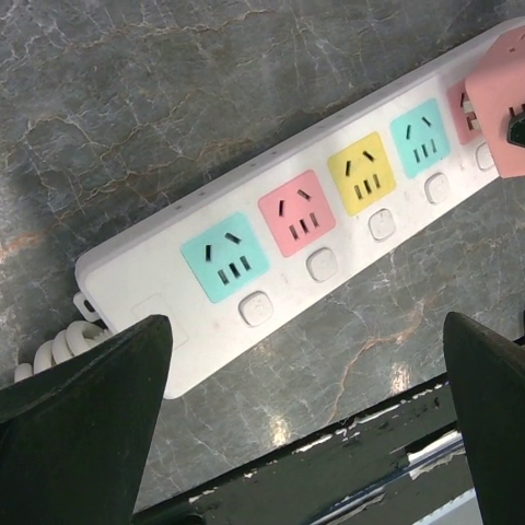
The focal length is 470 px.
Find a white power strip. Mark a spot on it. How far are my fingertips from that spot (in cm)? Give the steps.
Where the fingertips would meet: pixel (305, 323), depth ≈ 14.9 cm
White power strip: pixel (254, 246), depth ≈ 22.9 cm
Ahead = object depth − fingertip depth = 22.9 − 14.9 = 8.0 cm
Right of the fingertips ≈ -2.6 cm
Down from the fingertips ≈ -2.7 cm
Straight-line distance = √(ahead² + right² + down²) = √(8.0² + (-2.6)² + (-2.7)²) = 8.8 cm
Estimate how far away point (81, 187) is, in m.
0.215
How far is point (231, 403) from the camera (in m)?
0.279
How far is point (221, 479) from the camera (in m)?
0.290
